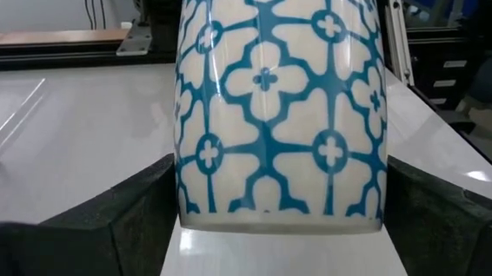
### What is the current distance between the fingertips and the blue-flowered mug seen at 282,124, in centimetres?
Around 3.9 cm, I'd say.

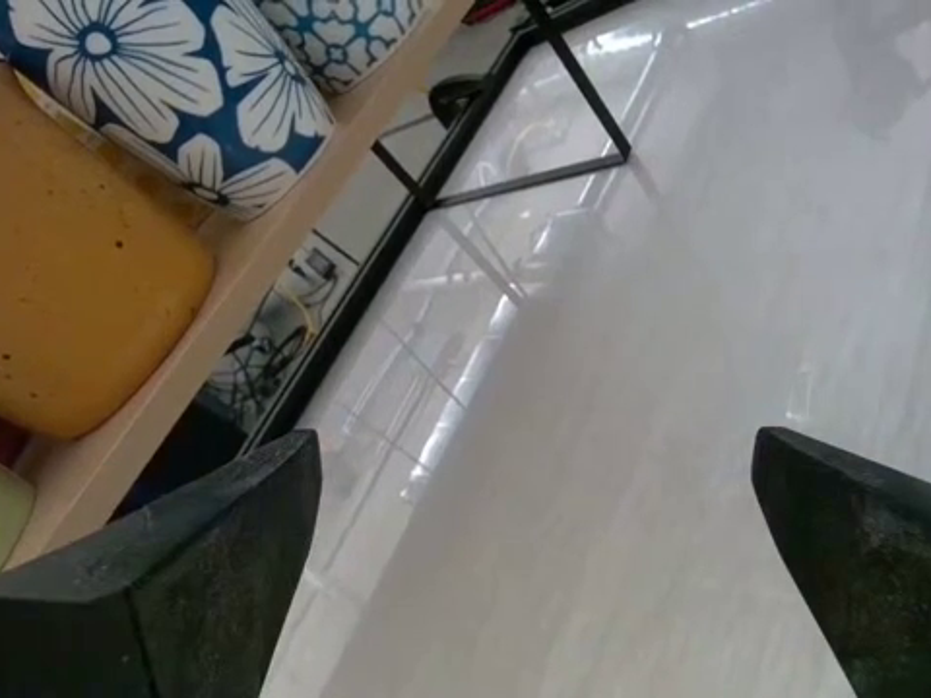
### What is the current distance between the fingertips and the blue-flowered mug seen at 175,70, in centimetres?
Around 20.0 cm, I'd say.

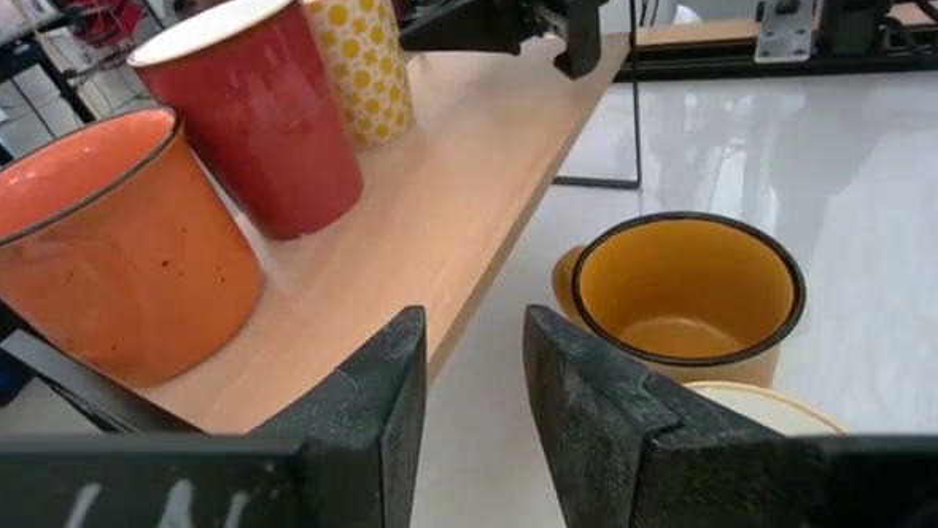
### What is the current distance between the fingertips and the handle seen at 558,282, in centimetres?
Around 24.3 cm, I'd say.

